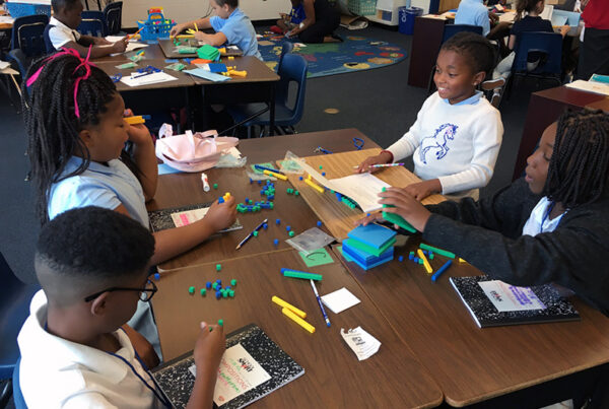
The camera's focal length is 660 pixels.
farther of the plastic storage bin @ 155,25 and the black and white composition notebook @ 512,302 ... The plastic storage bin
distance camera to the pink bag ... 1.89 m
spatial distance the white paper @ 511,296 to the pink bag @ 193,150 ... 0.98 m
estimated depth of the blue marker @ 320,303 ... 1.32 m
